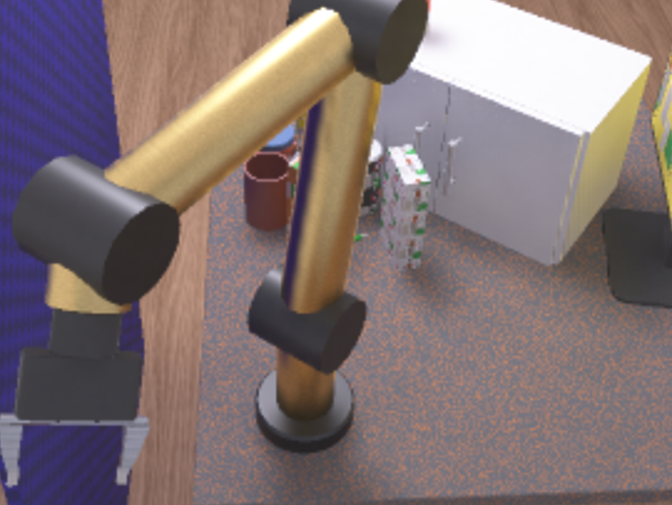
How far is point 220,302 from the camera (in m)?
1.544

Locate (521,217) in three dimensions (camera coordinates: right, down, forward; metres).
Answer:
(0.294, -0.056, 1.596)

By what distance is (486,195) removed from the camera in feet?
5.287

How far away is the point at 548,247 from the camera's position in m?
1.598

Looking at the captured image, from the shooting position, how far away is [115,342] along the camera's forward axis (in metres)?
0.937

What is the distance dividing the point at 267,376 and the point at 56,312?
0.518 meters

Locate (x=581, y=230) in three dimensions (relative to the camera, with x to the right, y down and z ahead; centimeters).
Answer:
(40.8, -3.8, 167.3)

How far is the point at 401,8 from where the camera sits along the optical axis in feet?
3.249

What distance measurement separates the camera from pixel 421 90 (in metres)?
1.563

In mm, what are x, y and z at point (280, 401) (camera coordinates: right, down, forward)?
(-73, 195, 1350)

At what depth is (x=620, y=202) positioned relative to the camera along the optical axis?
5.731ft

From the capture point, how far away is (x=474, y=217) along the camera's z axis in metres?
1.656

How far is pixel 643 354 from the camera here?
1.501 metres

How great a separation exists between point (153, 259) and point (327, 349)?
0.342 m
